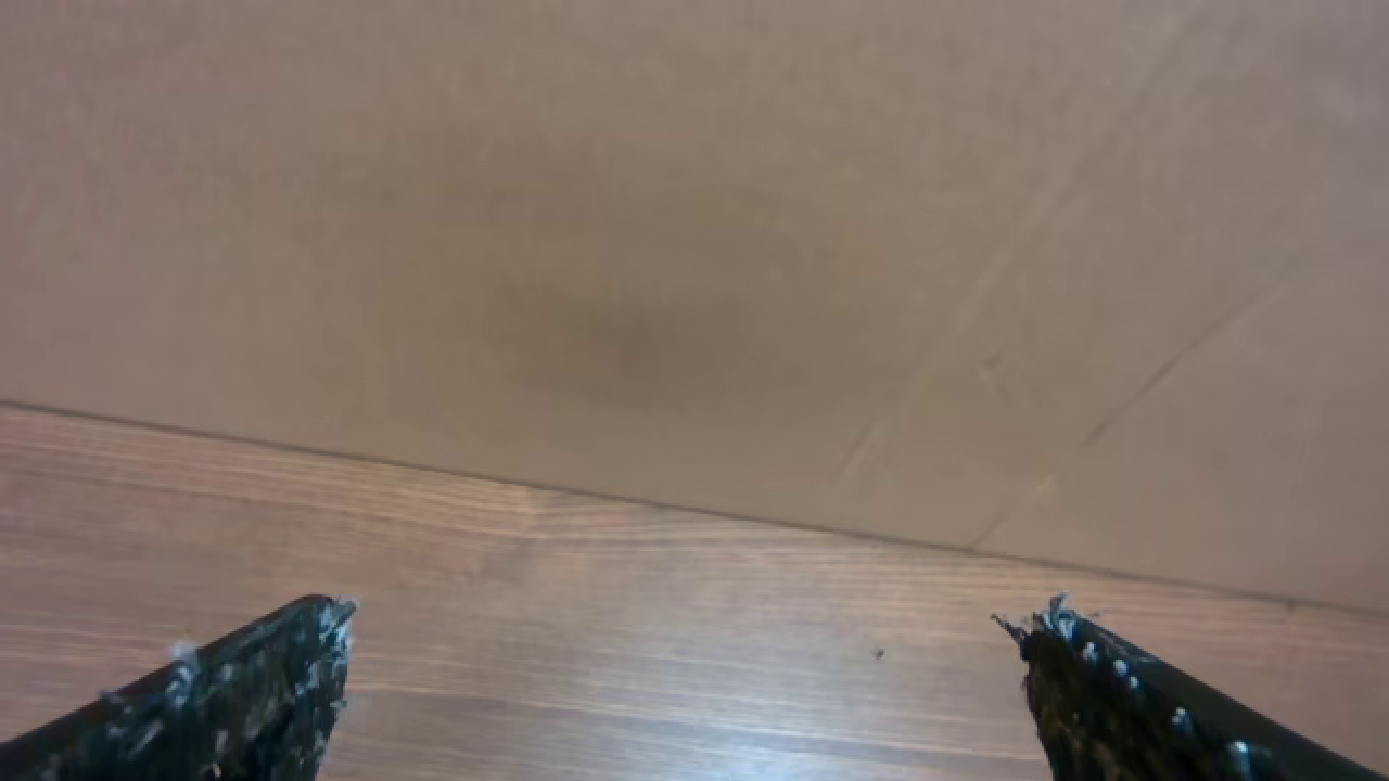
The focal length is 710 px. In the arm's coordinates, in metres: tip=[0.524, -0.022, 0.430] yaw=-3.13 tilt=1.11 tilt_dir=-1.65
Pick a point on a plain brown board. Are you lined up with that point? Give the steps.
Plain brown board: at (754, 259)
Where the gripper would land if it went straight down: below the picture
Gap right in the picture ≈ 0.058 m
Gap up in the picture ≈ 0.251 m
Picture right, in the arm's axes = (cos(yaw), sin(yaw)) = (cos(-3.13), sin(-3.13)) = (-1.000, -0.012)
Picture up, in the arm's axes = (-sin(yaw), cos(yaw)) = (0.012, -1.000)
Move = gap right * picture right + gap up * picture up = 0.058 * (-1.000, -0.012) + 0.251 * (0.012, -1.000) = (-0.055, -0.252) m
Target = tip + move = (0.524, -0.022) + (-0.055, -0.252) = (0.469, -0.274) m
Length of the move = sqrt((-0.055)^2 + (-0.252)^2) = 0.258 m
Lined up (within 0.02 m)? 0.258 >= 0.02, so no
